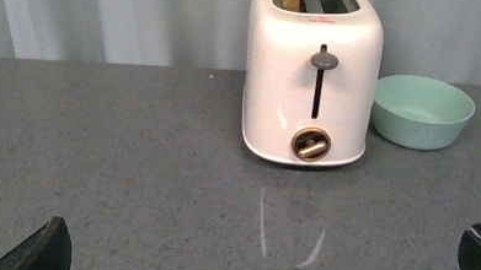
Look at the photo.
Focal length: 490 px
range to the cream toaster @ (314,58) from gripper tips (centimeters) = 35.0
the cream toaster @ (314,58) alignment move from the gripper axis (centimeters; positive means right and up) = (7.7, -8.7)
